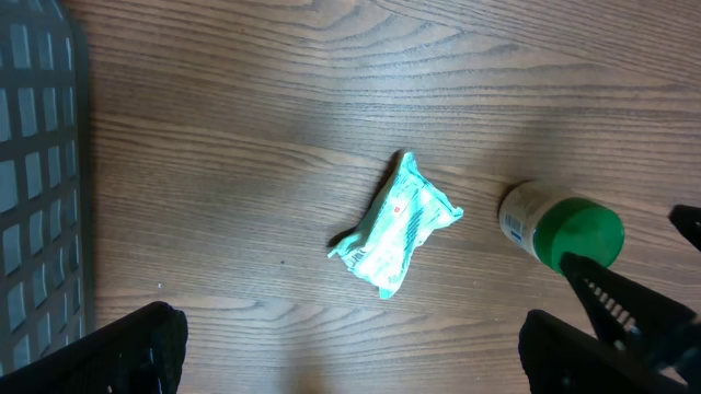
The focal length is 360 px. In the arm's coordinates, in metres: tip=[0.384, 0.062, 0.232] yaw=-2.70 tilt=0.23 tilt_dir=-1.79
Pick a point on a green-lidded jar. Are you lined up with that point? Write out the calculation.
Green-lidded jar: at (553, 220)
Going straight down, the gripper lands at: (313, 164)
Error right in the image ≈ 0.190 m
Error up in the image ≈ -0.036 m
Image right, in the arm's axes = (cos(yaw), sin(yaw)) = (cos(-2.70), sin(-2.70)) = (-0.904, -0.427)
Image up, in the arm's axes = (-sin(yaw), cos(yaw)) = (0.427, -0.904)
Move = error right × image right + error up × image up = 0.190 × (-0.904, -0.427) + (-0.036) × (0.427, -0.904) = (-0.187, -0.049) m
New position = tip + move = (0.384, 0.062) + (-0.187, -0.049) = (0.197, 0.013) m
Distance to move = √((-0.187)² + (-0.049)²) = 0.193 m
Lined up (within 0.02 m)? 0.193 ≥ 0.02, so no
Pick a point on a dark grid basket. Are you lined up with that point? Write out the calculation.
Dark grid basket: at (47, 315)
Going straight down, the gripper lands at: (313, 164)
Error right in the image ≈ -0.183 m
Error up in the image ≈ -0.083 m
Image right, in the arm's axes = (cos(yaw), sin(yaw)) = (cos(-2.70), sin(-2.70)) = (-0.904, -0.427)
Image up, in the arm's axes = (-sin(yaw), cos(yaw)) = (0.427, -0.904)
Move = error right × image right + error up × image up = -0.183 × (-0.904, -0.427) + (-0.083) × (0.427, -0.904) = (0.130, 0.153) m
New position = tip + move = (0.384, 0.062) + (0.130, 0.153) = (0.514, 0.215) m
Distance to move = √(0.130² + 0.153²) = 0.201 m
Lined up (within 0.02 m)? 0.201 ≥ 0.02, so no
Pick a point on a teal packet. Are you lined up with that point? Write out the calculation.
Teal packet: at (412, 209)
Going straight down, the gripper lands at: (313, 164)
Error right in the image ≈ 0.084 m
Error up in the image ≈ -0.035 m
Image right, in the arm's axes = (cos(yaw), sin(yaw)) = (cos(-2.70), sin(-2.70)) = (-0.904, -0.427)
Image up, in the arm's axes = (-sin(yaw), cos(yaw)) = (0.427, -0.904)
Move = error right × image right + error up × image up = 0.084 × (-0.904, -0.427) + (-0.035) × (0.427, -0.904) = (-0.091, -0.004) m
New position = tip + move = (0.384, 0.062) + (-0.091, -0.004) = (0.293, 0.058) m
Distance to move = √((-0.091)² + (-0.004)²) = 0.091 m
Lined up (within 0.02 m)? 0.091 ≥ 0.02, so no
